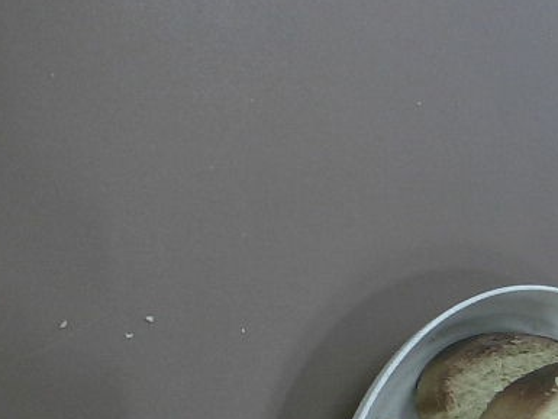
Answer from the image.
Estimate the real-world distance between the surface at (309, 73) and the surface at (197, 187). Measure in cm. 7
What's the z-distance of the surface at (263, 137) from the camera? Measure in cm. 27
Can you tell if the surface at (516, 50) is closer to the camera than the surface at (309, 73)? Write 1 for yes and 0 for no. 0
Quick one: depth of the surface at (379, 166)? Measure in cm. 29
